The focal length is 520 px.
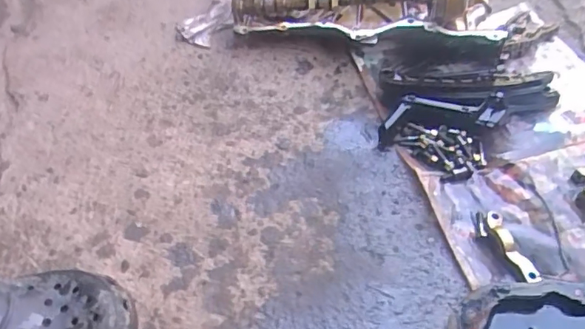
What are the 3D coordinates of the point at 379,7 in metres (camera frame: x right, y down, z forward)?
(0.126, -0.228, 0.753)

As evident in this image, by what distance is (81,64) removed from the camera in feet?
2.56

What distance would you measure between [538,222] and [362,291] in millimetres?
228

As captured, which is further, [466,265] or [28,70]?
[28,70]

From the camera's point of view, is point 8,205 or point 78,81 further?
point 78,81

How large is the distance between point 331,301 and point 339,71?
0.38 meters

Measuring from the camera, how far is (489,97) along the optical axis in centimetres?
67.9

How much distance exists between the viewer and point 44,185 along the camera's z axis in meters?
0.64

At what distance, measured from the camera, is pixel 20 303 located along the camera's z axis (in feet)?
1.57

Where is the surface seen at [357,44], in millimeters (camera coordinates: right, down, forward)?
(99, -182, 787)

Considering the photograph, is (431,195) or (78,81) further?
(78,81)

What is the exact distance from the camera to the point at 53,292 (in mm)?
503

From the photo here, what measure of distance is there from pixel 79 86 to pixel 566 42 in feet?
2.38

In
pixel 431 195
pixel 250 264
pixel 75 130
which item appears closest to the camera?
pixel 250 264

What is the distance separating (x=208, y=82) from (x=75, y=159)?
22.0 centimetres

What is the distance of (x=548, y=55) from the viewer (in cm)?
76.5

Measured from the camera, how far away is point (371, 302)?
0.55 meters

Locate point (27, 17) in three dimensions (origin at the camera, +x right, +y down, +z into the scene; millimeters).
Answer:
(-461, -256, 875)

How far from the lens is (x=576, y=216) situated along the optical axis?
612mm

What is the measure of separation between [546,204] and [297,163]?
299 millimetres

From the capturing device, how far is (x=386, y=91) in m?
0.73

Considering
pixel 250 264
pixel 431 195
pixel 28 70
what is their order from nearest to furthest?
pixel 250 264, pixel 431 195, pixel 28 70

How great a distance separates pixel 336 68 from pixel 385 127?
152 mm
